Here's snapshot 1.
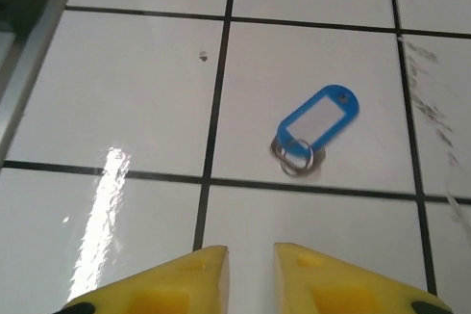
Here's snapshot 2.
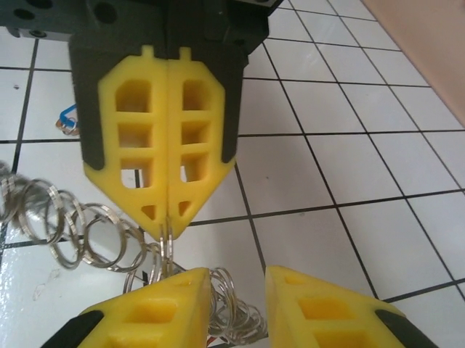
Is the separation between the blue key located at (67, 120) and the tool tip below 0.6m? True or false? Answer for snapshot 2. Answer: true
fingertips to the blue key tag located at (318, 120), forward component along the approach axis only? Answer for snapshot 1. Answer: 0.105m in the pointing direction.
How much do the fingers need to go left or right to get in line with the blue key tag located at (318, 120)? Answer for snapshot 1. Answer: 0.035m to the right, roughly.
